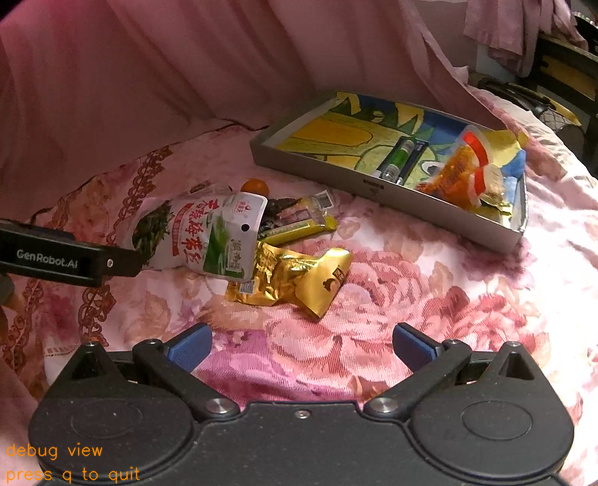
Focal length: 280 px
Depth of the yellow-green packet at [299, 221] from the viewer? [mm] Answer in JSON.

{"value_mm": 279}

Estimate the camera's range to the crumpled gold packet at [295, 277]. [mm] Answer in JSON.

{"value_mm": 237}

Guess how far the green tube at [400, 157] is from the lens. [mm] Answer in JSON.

{"value_mm": 313}

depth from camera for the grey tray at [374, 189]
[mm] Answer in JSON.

{"value_mm": 288}

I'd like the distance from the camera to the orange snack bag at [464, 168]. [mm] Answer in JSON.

{"value_mm": 226}

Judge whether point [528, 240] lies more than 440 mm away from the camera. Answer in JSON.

{"value": false}

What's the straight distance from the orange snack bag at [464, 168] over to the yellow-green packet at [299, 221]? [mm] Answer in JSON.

{"value_mm": 174}

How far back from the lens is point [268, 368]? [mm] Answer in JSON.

{"value_mm": 190}

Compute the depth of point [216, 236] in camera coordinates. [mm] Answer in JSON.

{"value_mm": 249}

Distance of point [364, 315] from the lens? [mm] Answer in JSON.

{"value_mm": 224}

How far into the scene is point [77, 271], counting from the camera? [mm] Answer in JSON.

{"value_mm": 101}

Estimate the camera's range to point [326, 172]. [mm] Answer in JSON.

{"value_mm": 313}

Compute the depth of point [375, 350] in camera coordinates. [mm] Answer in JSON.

{"value_mm": 202}

